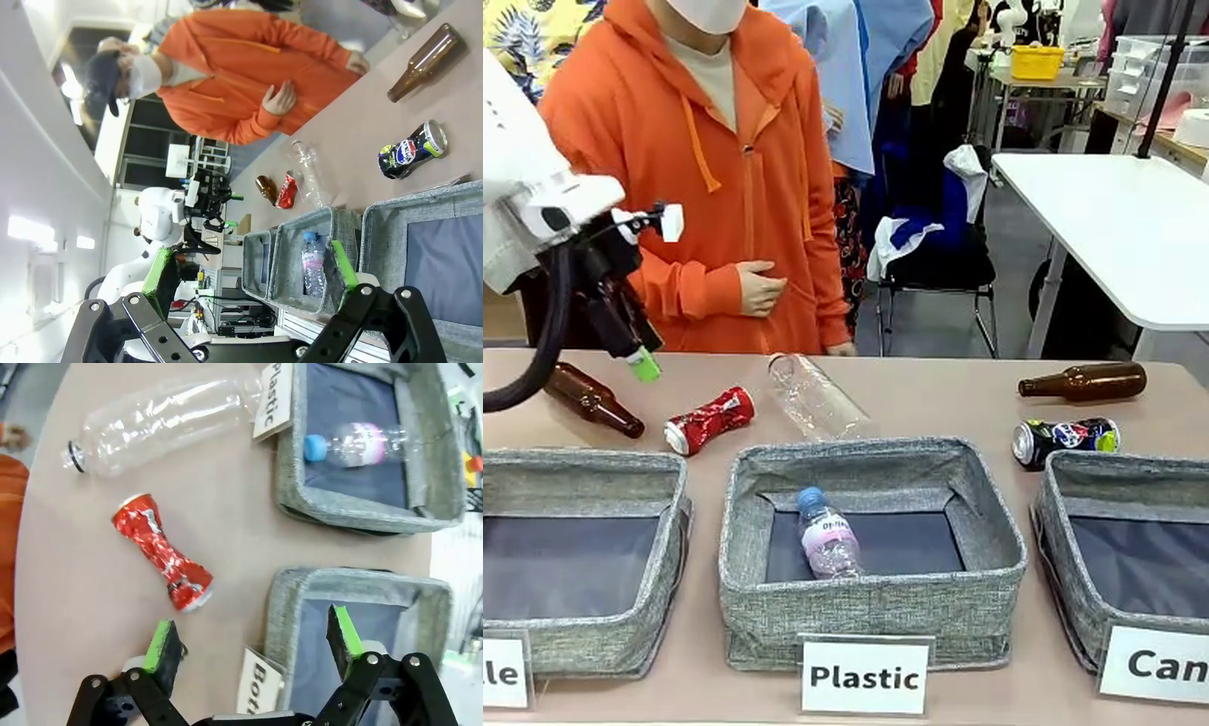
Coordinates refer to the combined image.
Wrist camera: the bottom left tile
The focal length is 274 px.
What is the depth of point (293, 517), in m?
0.327
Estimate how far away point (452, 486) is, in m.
0.266
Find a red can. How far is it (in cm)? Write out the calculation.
Location: (163, 552)
Edges: (125, 501), (202, 604)
Apparent size = √((202 - 125)² + (604 - 501)²) = 129 px
True size ≈ 12.8 cm
Depth = focal length × true size / apparent size = 274 × 12.8 / 129 = 27.2 cm
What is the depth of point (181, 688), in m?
0.297
